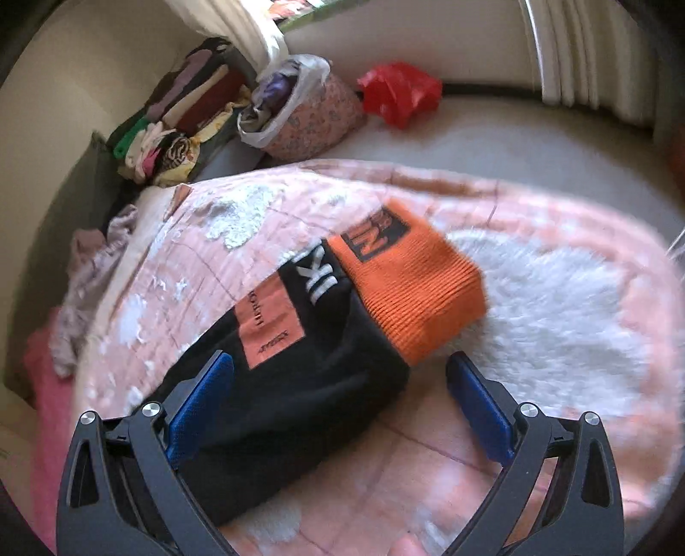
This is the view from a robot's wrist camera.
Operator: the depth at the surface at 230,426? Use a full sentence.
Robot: From the lens, the surface at 230,426 is about 0.116 m away.
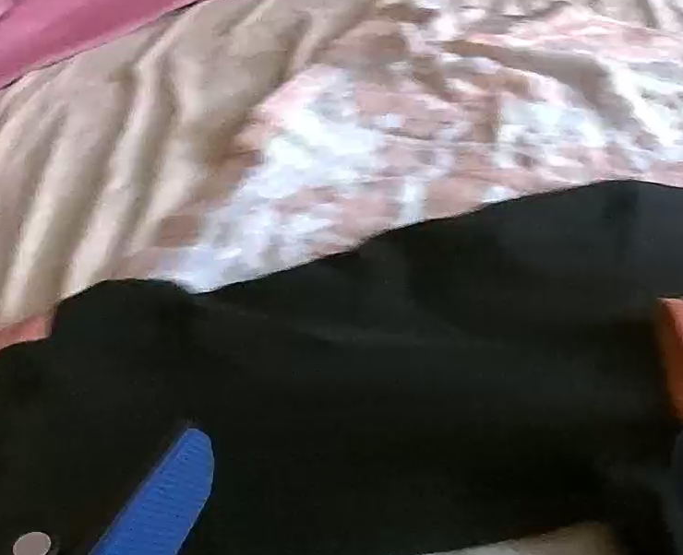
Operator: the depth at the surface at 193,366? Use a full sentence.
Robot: From the lens, the surface at 193,366 is about 0.212 m away.
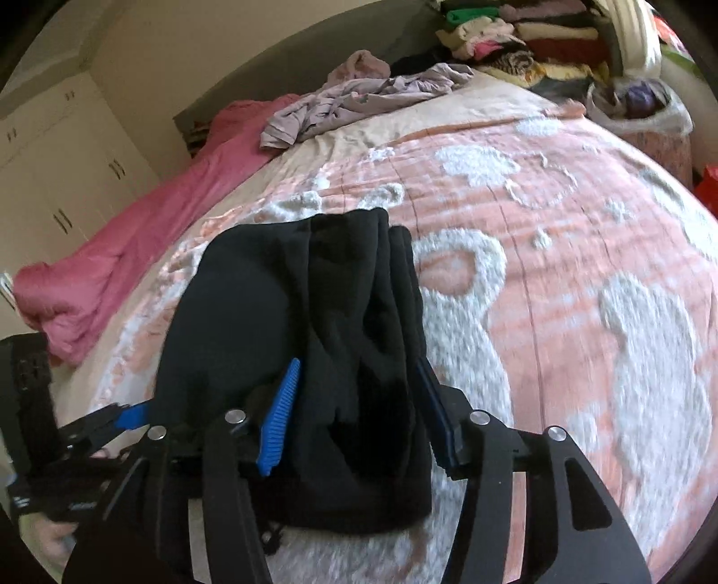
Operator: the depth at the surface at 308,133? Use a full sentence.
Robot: From the lens, the surface at 308,133 is about 0.764 m away.
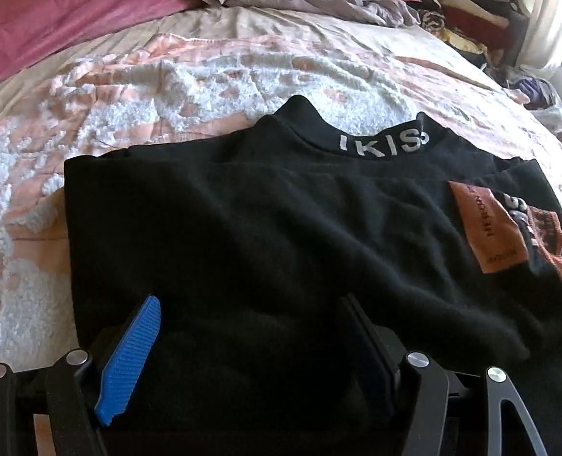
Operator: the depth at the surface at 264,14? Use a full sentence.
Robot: From the lens, the surface at 264,14 is about 0.570 m away.
